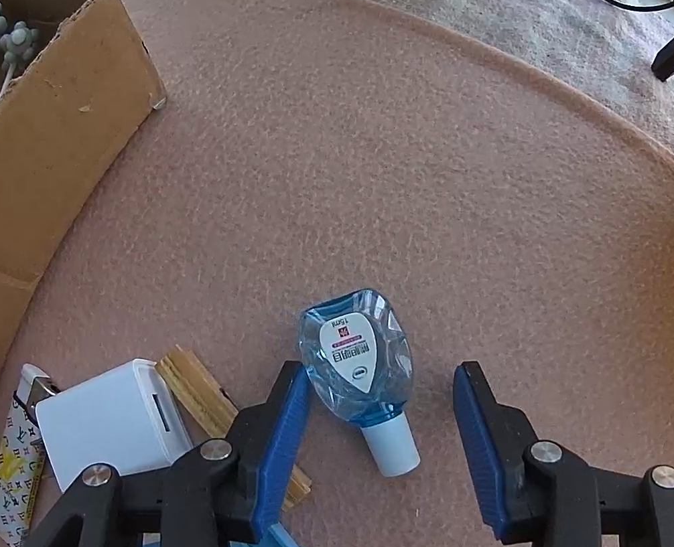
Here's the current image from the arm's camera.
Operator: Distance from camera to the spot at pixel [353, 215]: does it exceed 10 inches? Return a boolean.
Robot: false
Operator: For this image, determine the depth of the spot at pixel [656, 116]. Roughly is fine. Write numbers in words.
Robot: six inches
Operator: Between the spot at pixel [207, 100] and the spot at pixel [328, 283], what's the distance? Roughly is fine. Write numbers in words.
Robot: four inches
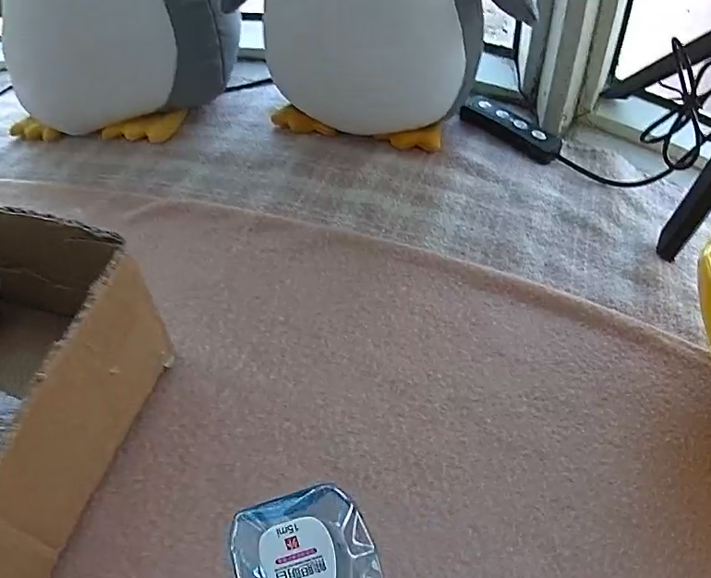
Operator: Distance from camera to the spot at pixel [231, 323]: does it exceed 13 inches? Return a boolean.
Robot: false
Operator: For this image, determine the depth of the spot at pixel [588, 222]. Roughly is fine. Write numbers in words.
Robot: twelve inches
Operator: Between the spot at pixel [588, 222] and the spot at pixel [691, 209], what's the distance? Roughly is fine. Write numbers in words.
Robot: two inches
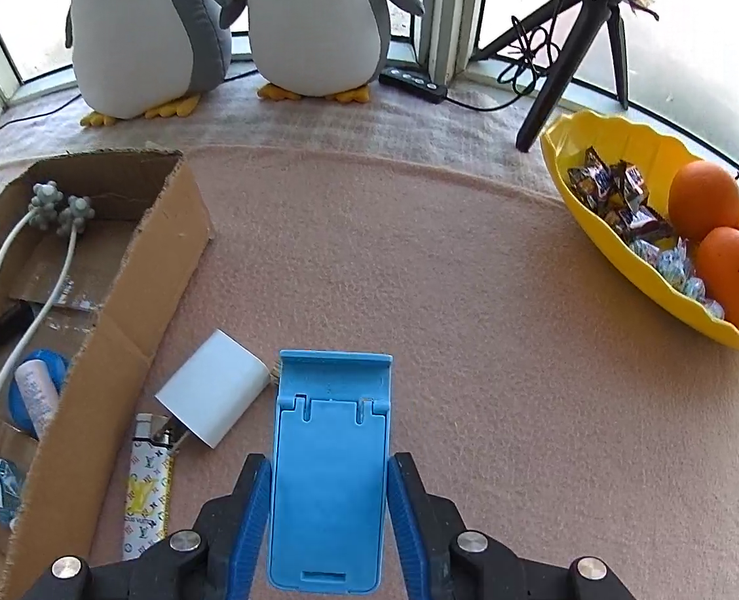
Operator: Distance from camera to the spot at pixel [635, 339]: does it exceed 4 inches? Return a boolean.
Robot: true
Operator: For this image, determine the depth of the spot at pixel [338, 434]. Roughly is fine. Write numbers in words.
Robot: five inches
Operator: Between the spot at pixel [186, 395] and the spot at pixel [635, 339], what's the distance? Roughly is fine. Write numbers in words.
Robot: ten inches
